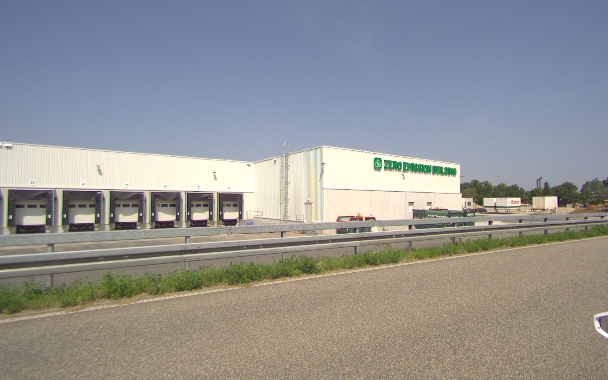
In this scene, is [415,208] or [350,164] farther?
[415,208]

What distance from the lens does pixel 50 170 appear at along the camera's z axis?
31.4 metres

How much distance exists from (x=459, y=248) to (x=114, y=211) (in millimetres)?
36428

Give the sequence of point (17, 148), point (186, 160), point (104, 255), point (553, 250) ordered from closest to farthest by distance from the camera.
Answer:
point (553, 250) → point (104, 255) → point (17, 148) → point (186, 160)

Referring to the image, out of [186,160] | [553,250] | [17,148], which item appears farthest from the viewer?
[186,160]

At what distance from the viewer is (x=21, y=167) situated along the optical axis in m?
30.1

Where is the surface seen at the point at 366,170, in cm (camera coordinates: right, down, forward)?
(670, -235, 3444)

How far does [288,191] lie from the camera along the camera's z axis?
118 feet

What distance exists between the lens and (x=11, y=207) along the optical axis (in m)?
29.2

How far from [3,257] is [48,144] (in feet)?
63.6

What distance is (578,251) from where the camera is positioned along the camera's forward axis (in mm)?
8391

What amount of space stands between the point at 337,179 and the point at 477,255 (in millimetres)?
24402

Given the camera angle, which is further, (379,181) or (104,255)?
(379,181)

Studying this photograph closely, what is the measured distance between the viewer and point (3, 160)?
2938cm

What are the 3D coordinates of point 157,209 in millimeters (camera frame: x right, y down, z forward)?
(-17712, 1930, 37127)

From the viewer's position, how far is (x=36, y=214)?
30891 millimetres

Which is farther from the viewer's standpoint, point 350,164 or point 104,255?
point 350,164

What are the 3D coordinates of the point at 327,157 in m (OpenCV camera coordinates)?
(2.13, -3.35, 31.32)

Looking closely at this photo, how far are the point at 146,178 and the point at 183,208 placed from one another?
17.3 ft

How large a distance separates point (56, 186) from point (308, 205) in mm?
25602

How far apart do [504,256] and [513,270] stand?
1552mm

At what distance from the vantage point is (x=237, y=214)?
139ft

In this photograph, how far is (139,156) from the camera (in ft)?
118
